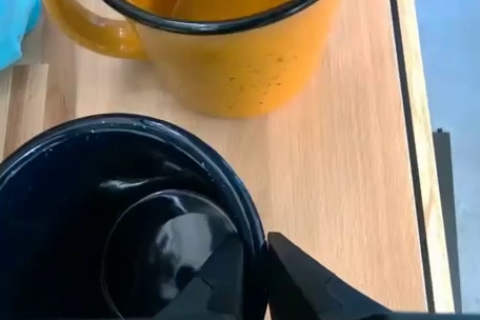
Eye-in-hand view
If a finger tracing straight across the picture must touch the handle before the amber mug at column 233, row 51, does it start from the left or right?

left

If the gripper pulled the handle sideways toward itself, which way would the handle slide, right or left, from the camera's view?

right

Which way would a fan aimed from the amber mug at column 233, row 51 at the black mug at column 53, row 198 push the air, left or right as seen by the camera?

left

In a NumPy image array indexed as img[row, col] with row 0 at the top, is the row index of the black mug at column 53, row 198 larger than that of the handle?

yes

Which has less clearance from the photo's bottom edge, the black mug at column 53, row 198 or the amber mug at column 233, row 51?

the black mug

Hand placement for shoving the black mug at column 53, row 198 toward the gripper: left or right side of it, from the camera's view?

left

